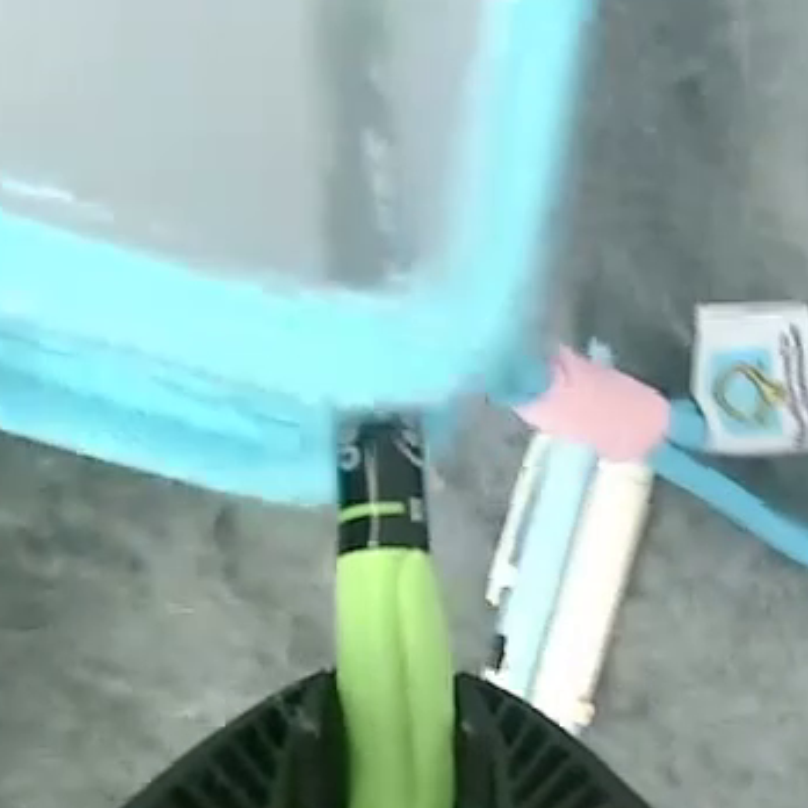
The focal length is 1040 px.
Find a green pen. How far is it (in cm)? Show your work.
Location: (395, 776)
Edges: (335, 674), (453, 670)
Apparent span = sqrt((453 - 335)**2 + (674 - 670)**2) = 118 px
True span ~ 1.5 cm
Distance = focal length * true span / apparent span = 1040 * 1.5 / 118 = 13.2 cm
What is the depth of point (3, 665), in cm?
23.1
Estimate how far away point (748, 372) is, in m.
0.215
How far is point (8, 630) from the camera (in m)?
0.230
